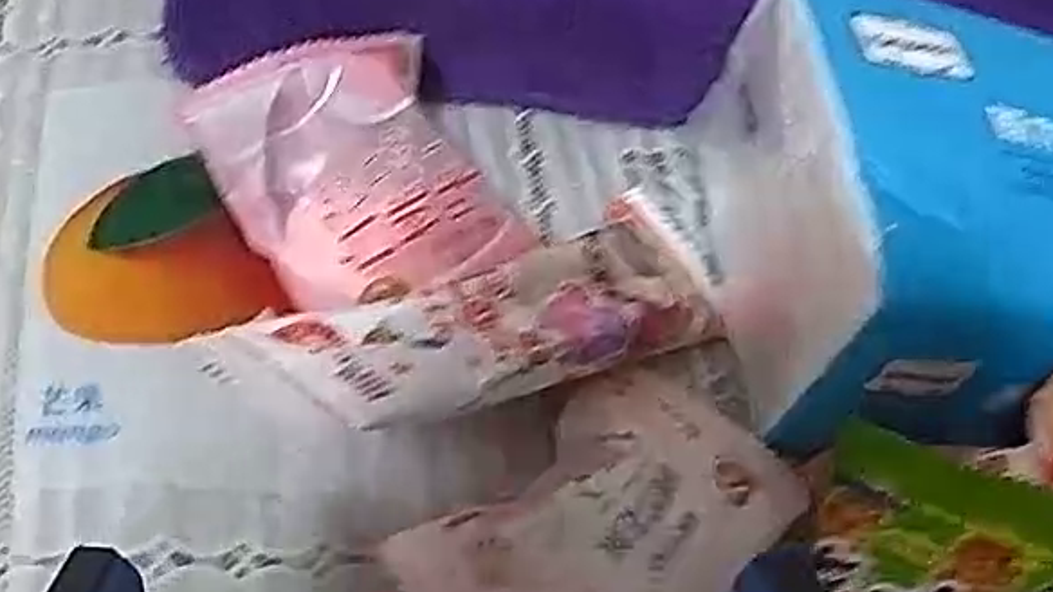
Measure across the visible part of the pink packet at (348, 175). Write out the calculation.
True size ≈ 4.2 cm
Edges: (241, 231), (434, 131)
Size in pixels = √((434 - 241)² + (231 - 131)²) = 217 px
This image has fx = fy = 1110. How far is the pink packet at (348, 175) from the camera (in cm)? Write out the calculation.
Depth = focal length · true size / size in pixels = 1110 · 4.2 / 217 = 21.5 cm
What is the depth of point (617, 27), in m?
0.238
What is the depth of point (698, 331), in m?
0.218
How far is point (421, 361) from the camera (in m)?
0.174
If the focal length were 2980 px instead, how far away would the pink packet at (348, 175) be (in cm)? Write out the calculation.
Depth = focal length · true size / size in pixels = 2980 · 4.2 / 217 = 57.7 cm
